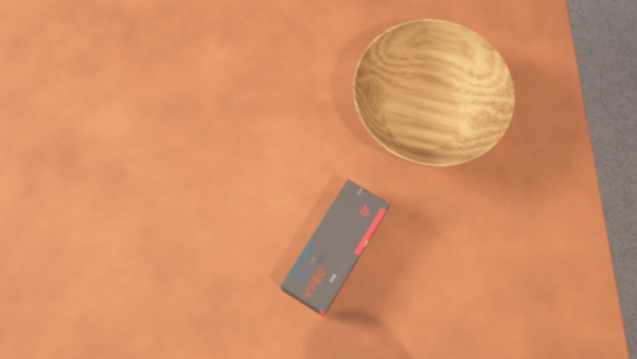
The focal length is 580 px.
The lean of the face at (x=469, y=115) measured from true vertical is 41°.
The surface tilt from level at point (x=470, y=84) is 52°.
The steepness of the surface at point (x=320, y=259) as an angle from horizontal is 0°.
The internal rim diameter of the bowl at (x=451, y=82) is 0.13 metres.
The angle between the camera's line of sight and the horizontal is 72°.
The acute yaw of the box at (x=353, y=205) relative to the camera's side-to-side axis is 58°.
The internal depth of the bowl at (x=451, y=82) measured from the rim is 0.05 metres.
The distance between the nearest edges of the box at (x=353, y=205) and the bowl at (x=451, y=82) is 0.04 metres.
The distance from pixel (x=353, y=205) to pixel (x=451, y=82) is 0.16 metres.
